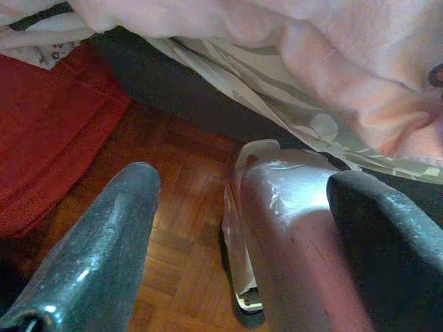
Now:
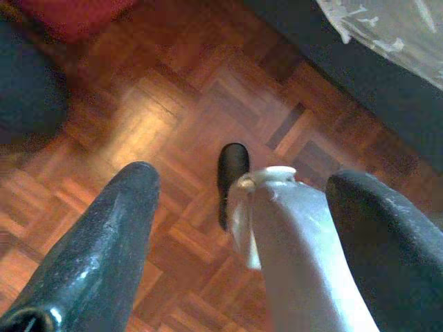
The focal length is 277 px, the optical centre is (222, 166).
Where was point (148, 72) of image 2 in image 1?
hidden
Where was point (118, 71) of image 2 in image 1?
hidden
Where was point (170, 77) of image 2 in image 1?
hidden
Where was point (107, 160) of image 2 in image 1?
out of view
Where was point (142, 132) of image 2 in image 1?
hidden
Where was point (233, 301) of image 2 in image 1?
out of view
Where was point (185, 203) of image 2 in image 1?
out of view
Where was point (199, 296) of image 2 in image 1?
out of view
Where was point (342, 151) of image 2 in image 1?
hidden
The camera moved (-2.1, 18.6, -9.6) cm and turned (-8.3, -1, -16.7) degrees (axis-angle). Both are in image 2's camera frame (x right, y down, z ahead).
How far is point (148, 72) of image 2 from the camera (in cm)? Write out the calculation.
Match in image 1: hidden, so can't triangulate
Depth by eye ≈ 60.8 cm
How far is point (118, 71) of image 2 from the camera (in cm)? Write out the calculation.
Match in image 1: hidden, so can't triangulate
Depth by eye ≈ 60.9 cm
